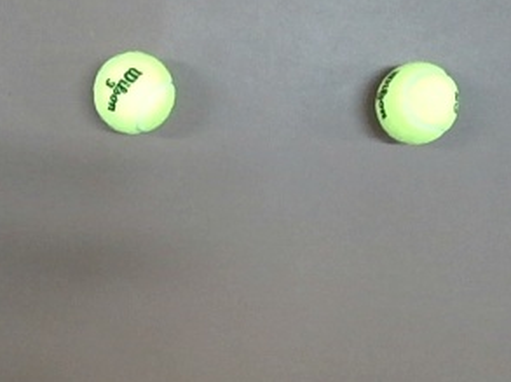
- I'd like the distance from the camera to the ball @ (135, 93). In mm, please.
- 541 mm
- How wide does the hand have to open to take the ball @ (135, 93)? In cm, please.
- 6.5 cm
